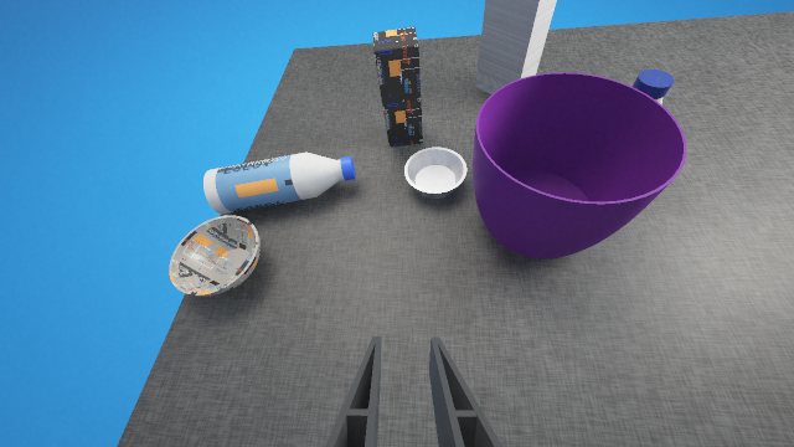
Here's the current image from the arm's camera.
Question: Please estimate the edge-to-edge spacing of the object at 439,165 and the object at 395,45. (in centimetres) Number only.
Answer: 3.6

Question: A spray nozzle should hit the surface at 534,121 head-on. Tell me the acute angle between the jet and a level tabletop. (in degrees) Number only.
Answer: 6

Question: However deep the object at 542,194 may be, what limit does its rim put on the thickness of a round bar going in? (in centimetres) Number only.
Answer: 16.1

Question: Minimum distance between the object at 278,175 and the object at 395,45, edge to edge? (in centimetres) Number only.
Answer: 6.6

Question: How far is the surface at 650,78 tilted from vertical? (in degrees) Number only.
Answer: 89

